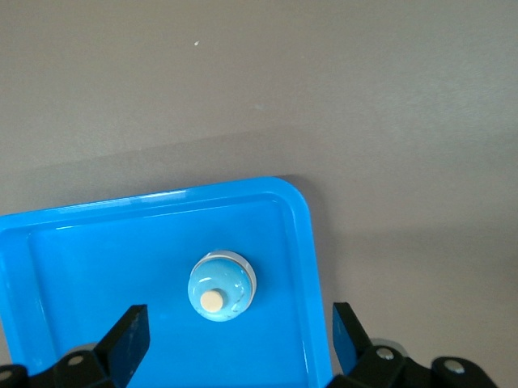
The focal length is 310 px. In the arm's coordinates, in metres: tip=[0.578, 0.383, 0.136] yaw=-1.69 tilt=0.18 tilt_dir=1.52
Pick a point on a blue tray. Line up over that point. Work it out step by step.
Blue tray: pixel (78, 263)
Spot straight below the gripper: (273, 240)
Offset right in the picture ≈ -0.209 m
Offset up in the picture ≈ -0.032 m
Picture right, in the arm's axes = (cos(yaw), sin(yaw)) = (cos(-1.69), sin(-1.69)) = (-0.119, -0.993)
Picture up, in the arm's axes = (-sin(yaw), cos(yaw)) = (0.993, -0.119)
Move = offset right × picture right + offset up × picture up = -0.209 × (-0.119, -0.993) + (-0.032) × (0.993, -0.119) = (-0.007, 0.211) m
Target = tip + move = (0.578, 0.383) + (-0.007, 0.211) = (0.571, 0.594) m
Distance to move = √((-0.007)² + 0.211²) = 0.211 m
Lined up to begin with (within 0.02 m)? 0.211 ≥ 0.02, so no
